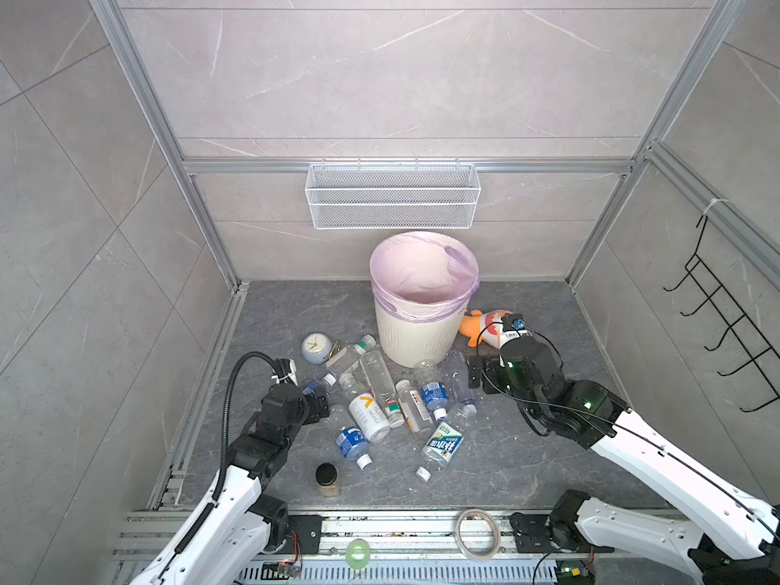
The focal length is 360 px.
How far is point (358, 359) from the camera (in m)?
0.976
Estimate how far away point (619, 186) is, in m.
0.979
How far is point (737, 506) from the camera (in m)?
0.408
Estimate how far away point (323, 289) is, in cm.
120.7
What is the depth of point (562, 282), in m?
1.250
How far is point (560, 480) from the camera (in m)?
0.828
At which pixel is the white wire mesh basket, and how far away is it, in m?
(449, 203), 0.893 m
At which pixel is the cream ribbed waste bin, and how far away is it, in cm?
(405, 342), 90.9 cm
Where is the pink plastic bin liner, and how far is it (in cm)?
(417, 277), 101.5 cm
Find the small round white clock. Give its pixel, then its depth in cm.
(316, 345), 101.0 cm
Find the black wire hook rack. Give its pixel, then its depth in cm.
(770, 348), 62.7 cm
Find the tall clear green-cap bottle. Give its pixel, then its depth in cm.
(373, 364), 101.0 cm
